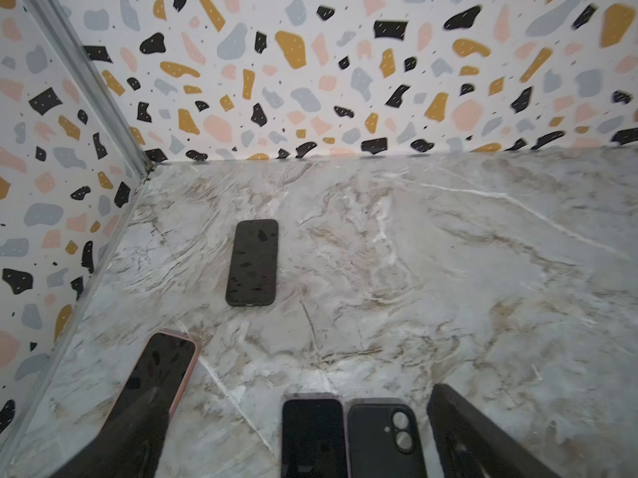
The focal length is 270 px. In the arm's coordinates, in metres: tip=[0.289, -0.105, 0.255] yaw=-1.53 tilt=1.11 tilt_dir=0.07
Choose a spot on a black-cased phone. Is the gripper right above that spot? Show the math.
Black-cased phone: pixel (252, 263)
Spot straight below the gripper: (307, 448)
Error right in the image ≈ -0.079 m
Error up in the image ≈ 0.226 m
Image right, in the arm's axes = (cos(yaw), sin(yaw)) = (cos(-1.53), sin(-1.53)) = (0.041, -0.999)
Image up, in the arm's axes = (-sin(yaw), cos(yaw)) = (0.999, 0.041)
Move = error right × image right + error up × image up = -0.079 × (0.041, -0.999) + 0.226 × (0.999, 0.041) = (0.223, 0.088) m
Goal = tip + move = (0.289, -0.105) + (0.223, 0.088) = (0.512, -0.017) m
Length of the move = √(0.223² + 0.088²) = 0.240 m
Lined up (within 0.02 m)? 0.240 ≥ 0.02, so no
